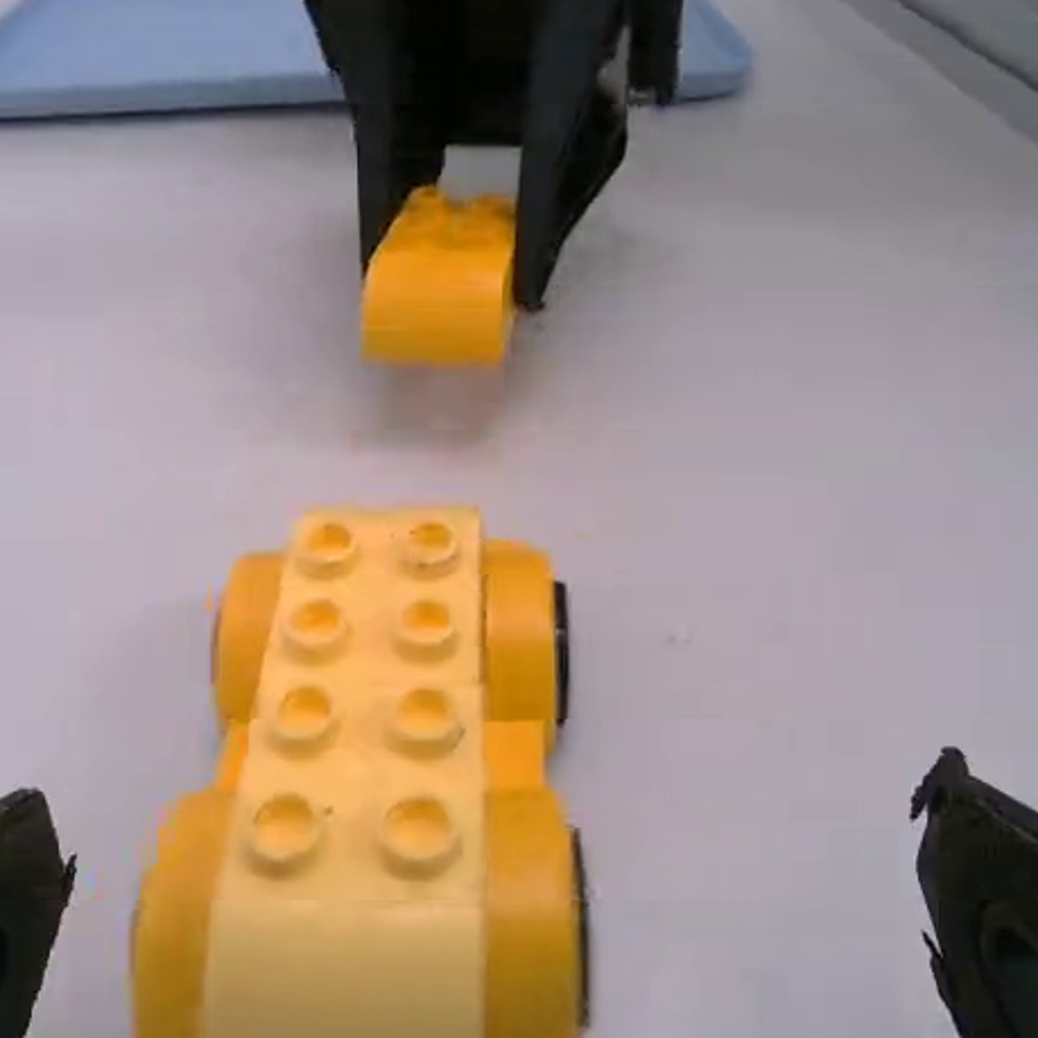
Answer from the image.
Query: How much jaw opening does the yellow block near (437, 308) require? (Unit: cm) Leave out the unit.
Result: 3.3
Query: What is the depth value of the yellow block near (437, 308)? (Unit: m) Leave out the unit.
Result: 0.197
